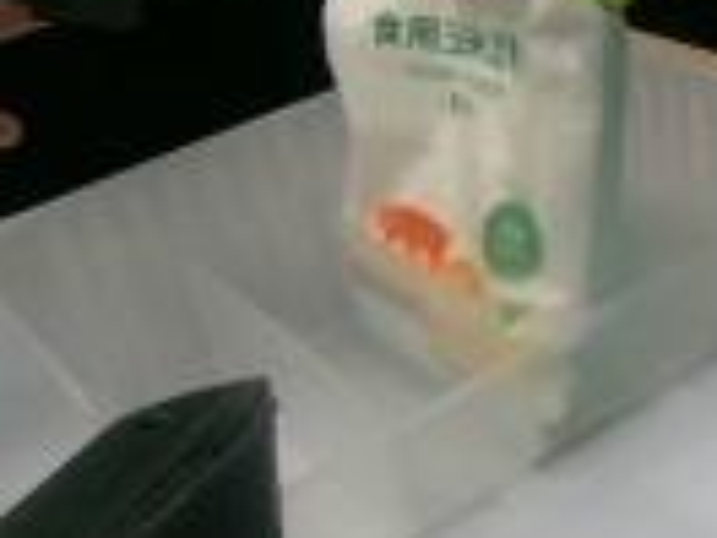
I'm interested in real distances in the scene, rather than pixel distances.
point <372, 339> ↔ point <415, 111> distance: 99 millimetres
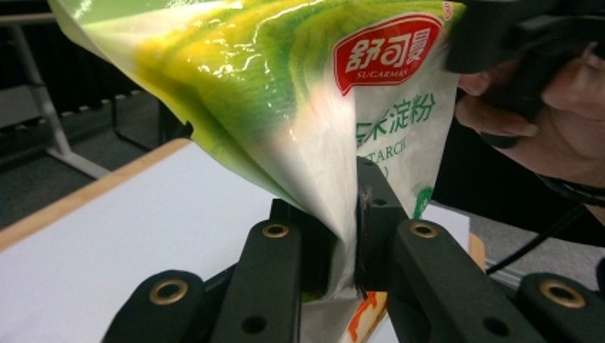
point <317, 53> ↔ point <72, 159> distance: 1916 millimetres
